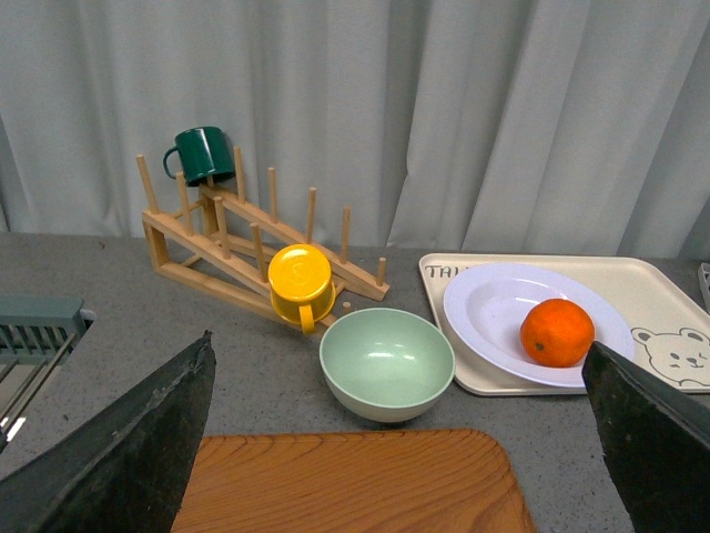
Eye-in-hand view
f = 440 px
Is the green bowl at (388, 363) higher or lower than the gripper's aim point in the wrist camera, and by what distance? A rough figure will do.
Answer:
27 centimeters down
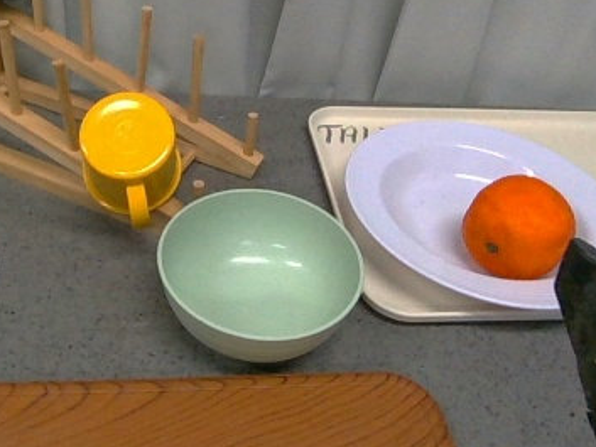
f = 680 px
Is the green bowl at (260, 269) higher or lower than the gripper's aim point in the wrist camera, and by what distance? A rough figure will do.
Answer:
27 centimeters down
